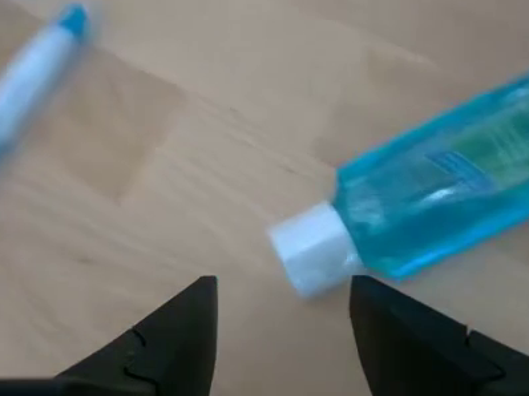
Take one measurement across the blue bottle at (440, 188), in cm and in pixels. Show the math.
Actual size ≈ 3.9 cm
Edges: (411, 129), (469, 246)
Size in the image = sqrt((469 - 411)^2 + (246 - 129)^2) = 131 px
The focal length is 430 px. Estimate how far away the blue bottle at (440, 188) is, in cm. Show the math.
Distance = focal length * actual size / size in the image = 430 * 3.9 / 131 = 12.8 cm
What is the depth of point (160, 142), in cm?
15.9
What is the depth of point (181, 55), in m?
0.17
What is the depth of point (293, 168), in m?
0.15
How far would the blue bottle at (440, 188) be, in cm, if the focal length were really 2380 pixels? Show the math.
Distance = focal length * actual size / size in the image = 2380 * 3.9 / 131 = 70.9 cm
